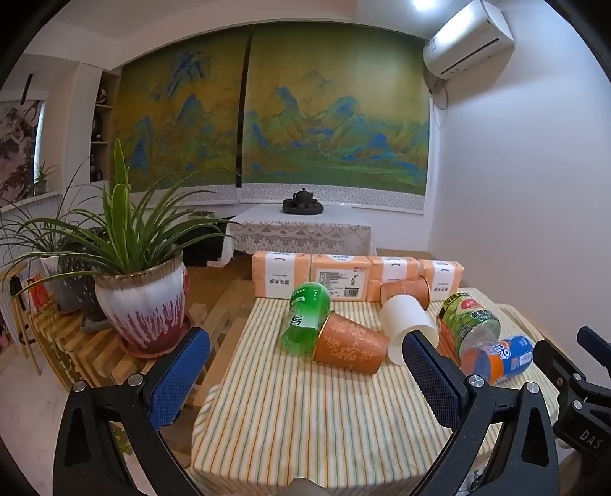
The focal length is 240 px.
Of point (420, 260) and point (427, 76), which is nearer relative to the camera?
point (420, 260)

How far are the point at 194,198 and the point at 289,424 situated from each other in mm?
1899

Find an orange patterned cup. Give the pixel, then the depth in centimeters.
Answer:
[349,345], 26.8 centimeters

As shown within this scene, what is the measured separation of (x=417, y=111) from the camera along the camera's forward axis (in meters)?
1.445

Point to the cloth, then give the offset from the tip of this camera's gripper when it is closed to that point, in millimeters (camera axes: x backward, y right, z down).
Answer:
(290,420), offset (-83, -17, 141)

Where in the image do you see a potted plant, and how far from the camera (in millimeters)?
(143, 305), 248 millimeters

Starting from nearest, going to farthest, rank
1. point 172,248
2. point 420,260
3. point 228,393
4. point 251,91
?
point 228,393 → point 172,248 → point 420,260 → point 251,91

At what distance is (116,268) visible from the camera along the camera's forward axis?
9.93 inches

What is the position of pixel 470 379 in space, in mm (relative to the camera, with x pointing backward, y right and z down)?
(-62, 60, 44)

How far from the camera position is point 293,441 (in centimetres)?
18.7

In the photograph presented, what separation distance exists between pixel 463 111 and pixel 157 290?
1.882 metres

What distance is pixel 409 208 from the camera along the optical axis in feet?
5.710

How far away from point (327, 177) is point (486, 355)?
1.653m

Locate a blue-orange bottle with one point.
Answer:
(498, 359)

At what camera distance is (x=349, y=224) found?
1.104m

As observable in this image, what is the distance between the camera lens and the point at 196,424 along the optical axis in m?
0.189

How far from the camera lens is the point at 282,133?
61.91 inches

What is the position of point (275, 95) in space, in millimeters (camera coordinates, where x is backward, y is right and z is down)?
(-1456, -232, -1254)

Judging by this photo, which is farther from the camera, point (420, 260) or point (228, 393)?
point (420, 260)

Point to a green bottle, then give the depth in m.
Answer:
[306, 315], 0.313 m

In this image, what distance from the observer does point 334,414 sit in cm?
22.2

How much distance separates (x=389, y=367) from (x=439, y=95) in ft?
6.643

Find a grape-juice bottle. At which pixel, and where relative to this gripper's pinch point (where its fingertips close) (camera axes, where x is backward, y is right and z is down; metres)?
[468,321], offset (-0.139, 0.232, 0.053)
